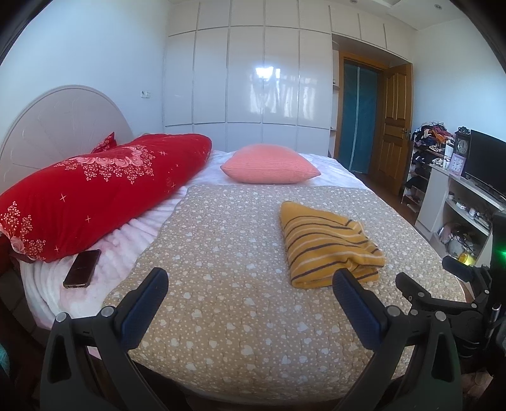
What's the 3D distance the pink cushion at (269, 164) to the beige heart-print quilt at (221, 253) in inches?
about 18.9 in

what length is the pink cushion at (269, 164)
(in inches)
about 15.1 in

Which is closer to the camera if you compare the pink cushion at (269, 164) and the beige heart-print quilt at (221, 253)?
the beige heart-print quilt

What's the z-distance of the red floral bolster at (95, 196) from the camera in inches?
about 15.4 in

